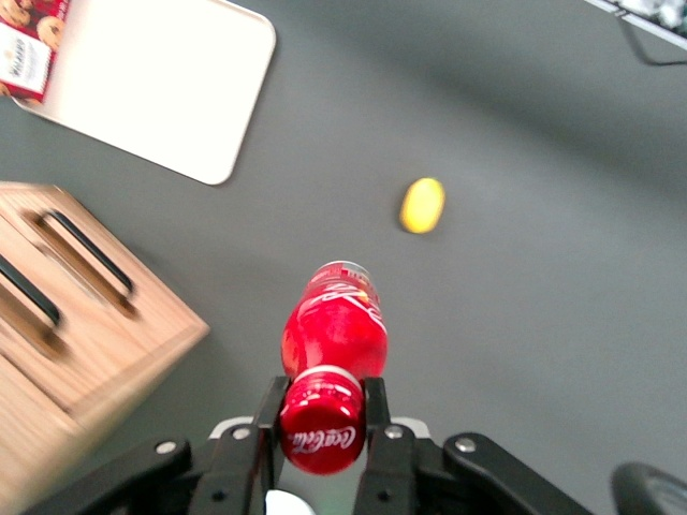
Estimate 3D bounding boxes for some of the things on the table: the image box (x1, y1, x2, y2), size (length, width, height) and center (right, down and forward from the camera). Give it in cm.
1. yellow oval object: [399, 177, 445, 234], [8.4, 5.9, 4.3], [12.0, -8.0, 62.9] cm

